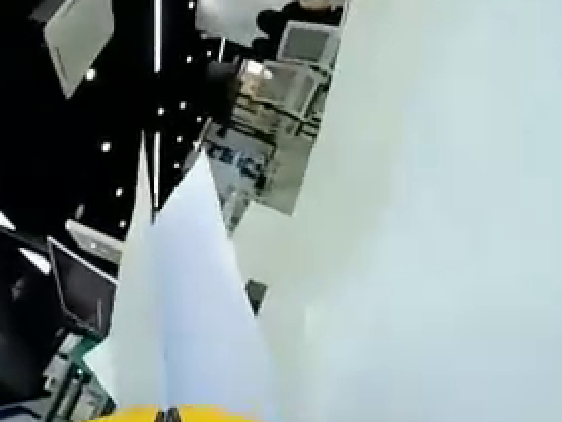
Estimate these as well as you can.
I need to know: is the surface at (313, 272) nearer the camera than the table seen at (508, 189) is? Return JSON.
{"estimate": false}
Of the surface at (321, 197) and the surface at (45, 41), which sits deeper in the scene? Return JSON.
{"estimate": "surface at (45, 41)"}
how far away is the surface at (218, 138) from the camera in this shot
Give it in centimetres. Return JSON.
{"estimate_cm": 512.9}
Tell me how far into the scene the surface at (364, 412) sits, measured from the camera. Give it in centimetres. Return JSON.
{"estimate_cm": 20.2}
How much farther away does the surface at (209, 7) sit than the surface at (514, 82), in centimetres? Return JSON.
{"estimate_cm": 515.1}
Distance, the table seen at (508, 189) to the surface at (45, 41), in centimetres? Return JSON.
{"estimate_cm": 323.1}
